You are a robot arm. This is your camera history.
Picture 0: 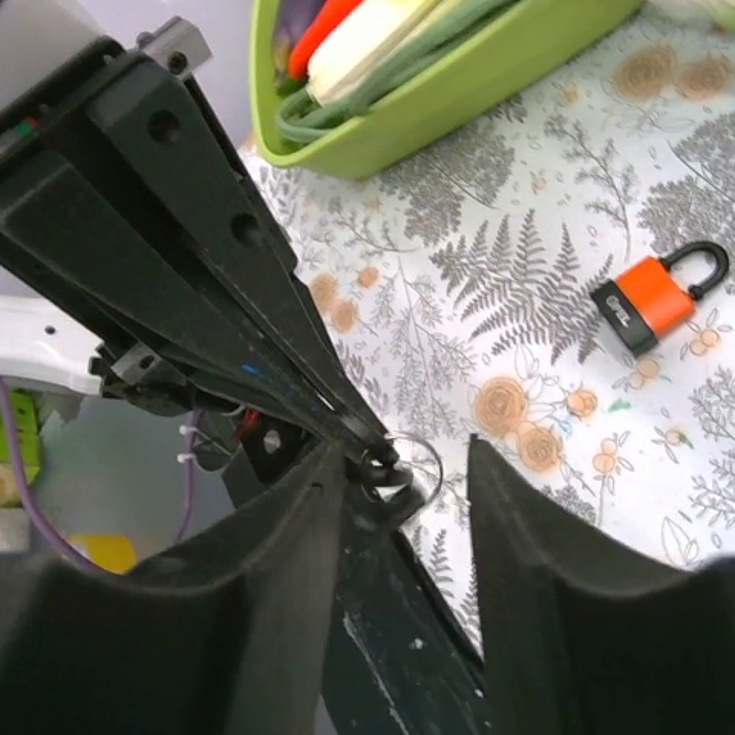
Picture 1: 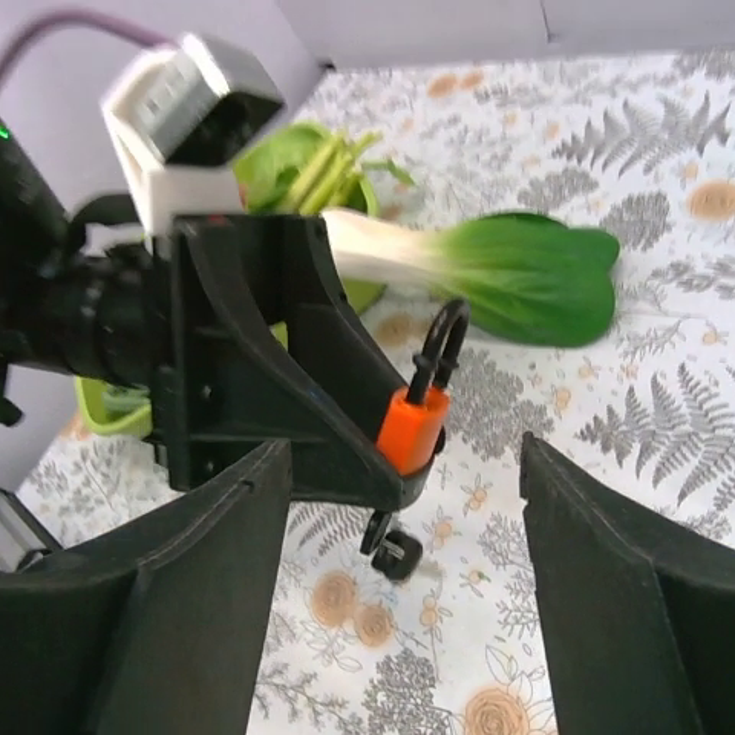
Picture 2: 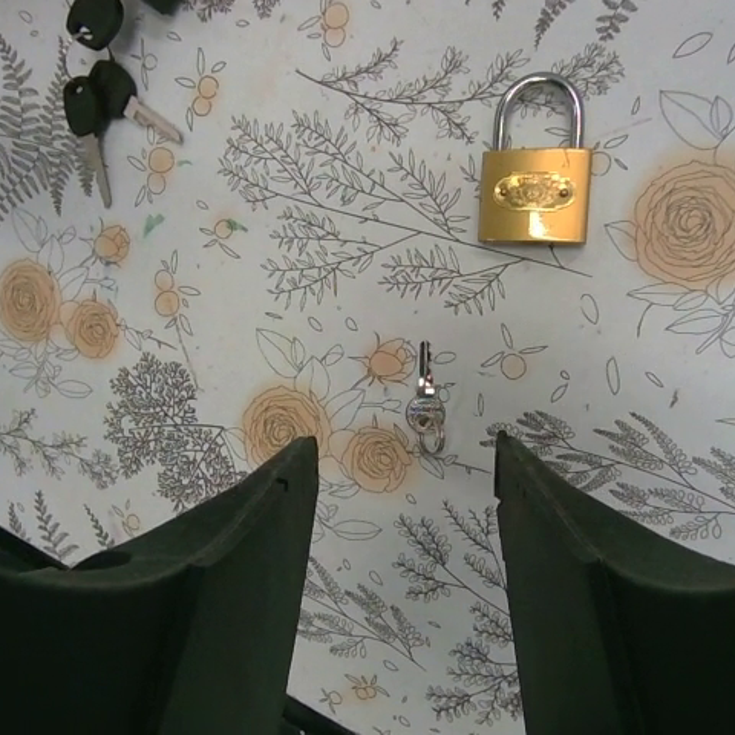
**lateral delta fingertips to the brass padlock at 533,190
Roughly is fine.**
Right 42 mm

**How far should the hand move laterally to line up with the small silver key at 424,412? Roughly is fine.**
Right 6 mm

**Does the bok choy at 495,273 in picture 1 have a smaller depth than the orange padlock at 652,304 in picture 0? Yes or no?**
No

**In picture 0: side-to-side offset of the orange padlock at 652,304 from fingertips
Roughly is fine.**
Right 135 mm

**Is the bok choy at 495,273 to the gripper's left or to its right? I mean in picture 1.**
Right

